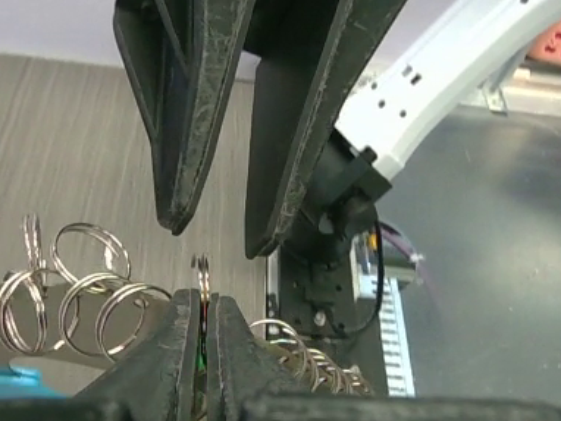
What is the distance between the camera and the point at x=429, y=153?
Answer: 0.711 meters
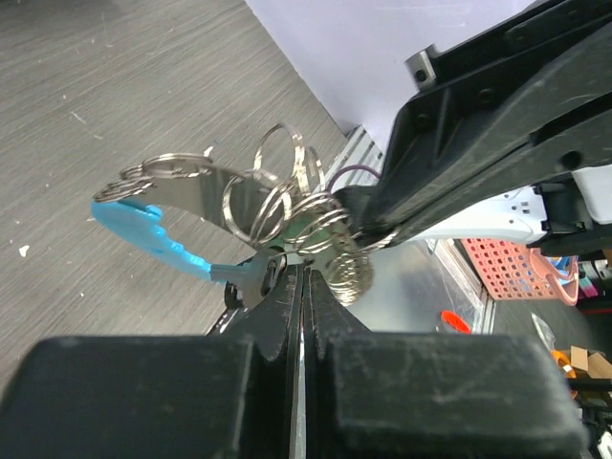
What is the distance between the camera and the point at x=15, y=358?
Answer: 0.316 meters
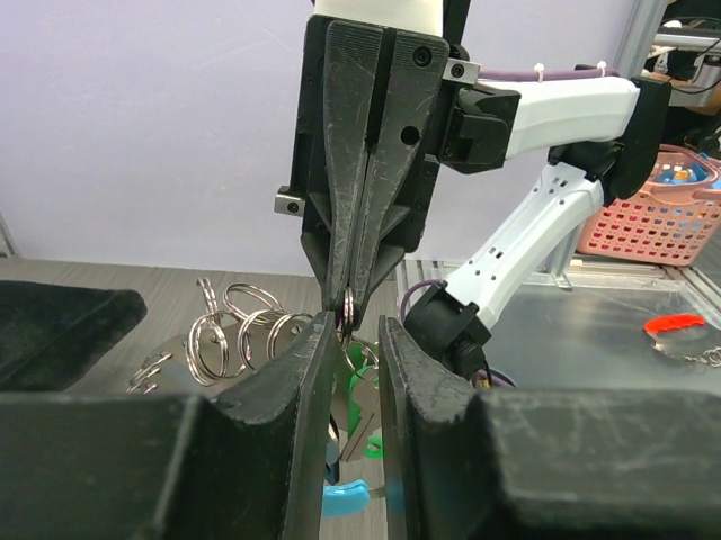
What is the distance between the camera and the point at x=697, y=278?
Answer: 0.827 meters
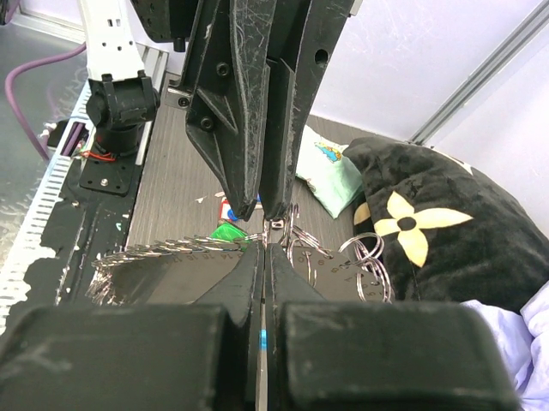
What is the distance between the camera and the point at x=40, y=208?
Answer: 0.465 meters
